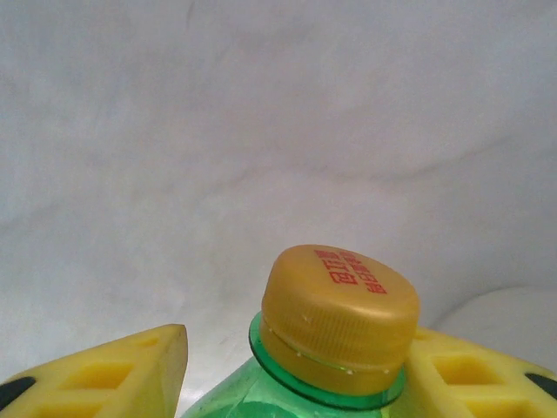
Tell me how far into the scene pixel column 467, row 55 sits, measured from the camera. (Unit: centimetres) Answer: around 30.1cm
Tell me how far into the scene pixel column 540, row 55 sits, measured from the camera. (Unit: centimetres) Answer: around 31.0cm
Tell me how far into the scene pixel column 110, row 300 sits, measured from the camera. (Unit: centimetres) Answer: around 25.6cm
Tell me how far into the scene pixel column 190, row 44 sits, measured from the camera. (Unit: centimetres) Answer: around 27.0cm
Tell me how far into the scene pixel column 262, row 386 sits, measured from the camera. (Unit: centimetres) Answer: around 6.8cm
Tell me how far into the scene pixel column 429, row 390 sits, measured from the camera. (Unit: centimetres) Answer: around 5.8cm
